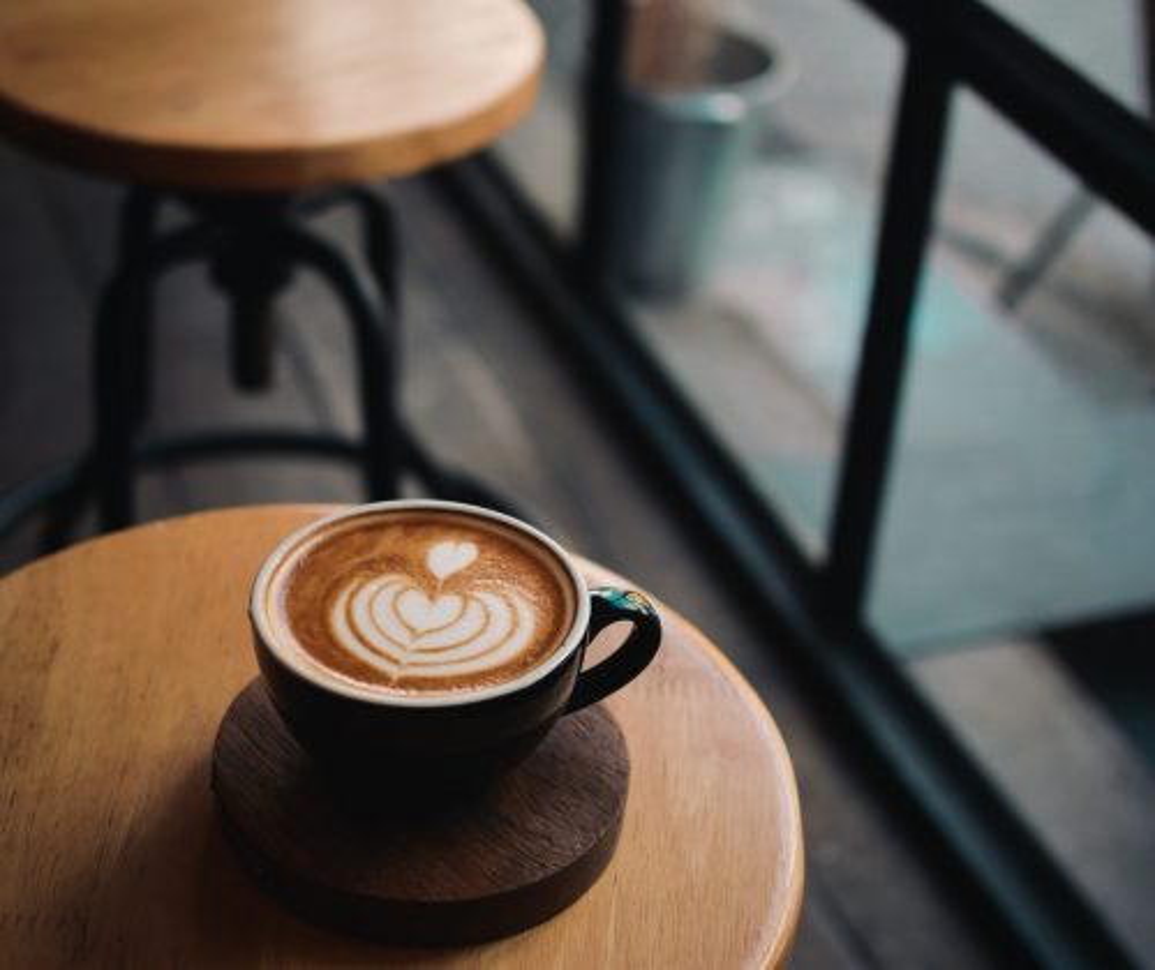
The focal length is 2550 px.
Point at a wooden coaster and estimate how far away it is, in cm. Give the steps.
Pixel: (421, 844)
Edges: (227, 825), (615, 839)
Size in pixels = sqrt((615 - 227)**2 + (839 - 825)**2) = 388 px
Physical size ~ 12.3 cm
Distance = focal length * physical size / size in pixels = 2550 * 12.3 / 388 = 80.8 cm
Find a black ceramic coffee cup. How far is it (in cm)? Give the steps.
Pixel: (444, 719)
Edges: (273, 700), (657, 650)
Size in pixels = sqrt((657 - 273)**2 + (700 - 650)**2) = 387 px
Physical size ~ 11.9 cm
Distance = focal length * physical size / size in pixels = 2550 * 11.9 / 387 = 78.4 cm
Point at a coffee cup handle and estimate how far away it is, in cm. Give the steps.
Pixel: (629, 647)
Edges: (578, 710), (636, 592)
Size in pixels = sqrt((636 - 578)**2 + (710 - 592)**2) = 131 px
Physical size ~ 4.2 cm
Distance = focal length * physical size / size in pixels = 2550 * 4.2 / 131 = 81.8 cm
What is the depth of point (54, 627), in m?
0.89
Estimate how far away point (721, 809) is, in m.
0.84
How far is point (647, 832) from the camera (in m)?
0.83
